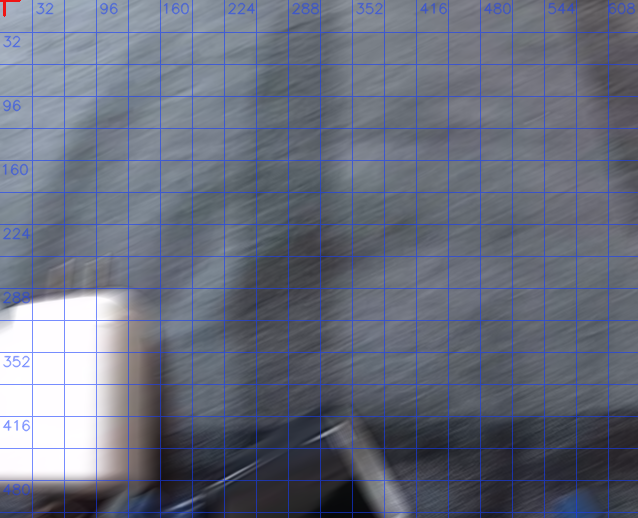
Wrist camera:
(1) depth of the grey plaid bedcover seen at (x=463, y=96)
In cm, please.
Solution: 17.3
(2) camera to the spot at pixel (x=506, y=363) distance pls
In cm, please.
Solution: 13.2
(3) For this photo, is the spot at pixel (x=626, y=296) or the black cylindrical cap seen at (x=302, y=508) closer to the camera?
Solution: black cylindrical cap seen at (x=302, y=508)
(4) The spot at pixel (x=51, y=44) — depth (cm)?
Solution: 21.1
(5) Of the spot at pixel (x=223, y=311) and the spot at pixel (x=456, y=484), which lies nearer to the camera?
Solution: spot at pixel (x=456, y=484)
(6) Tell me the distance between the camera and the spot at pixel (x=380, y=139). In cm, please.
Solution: 16.7
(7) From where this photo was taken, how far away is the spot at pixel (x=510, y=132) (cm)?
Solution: 16.5
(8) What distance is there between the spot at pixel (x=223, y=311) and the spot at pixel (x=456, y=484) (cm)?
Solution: 7.5
